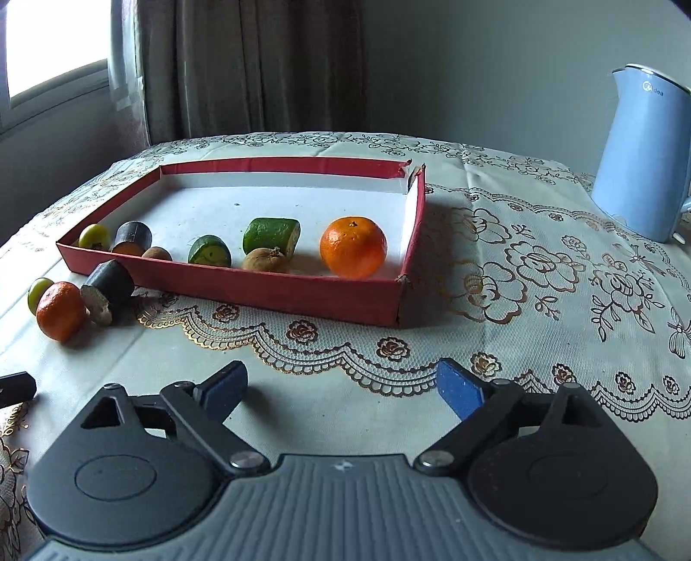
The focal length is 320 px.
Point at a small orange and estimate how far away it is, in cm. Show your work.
Location: (353, 244)
Edges: (319, 247), (386, 247)
Size in pixels = 386 - 319 = 67 px
True size ~ 4.4 cm
Depth = focal length * true size / size in pixels = 320 * 4.4 / 67 = 21.0 cm
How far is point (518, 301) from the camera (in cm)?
20.0
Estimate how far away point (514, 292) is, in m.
0.206
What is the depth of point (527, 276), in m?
0.220
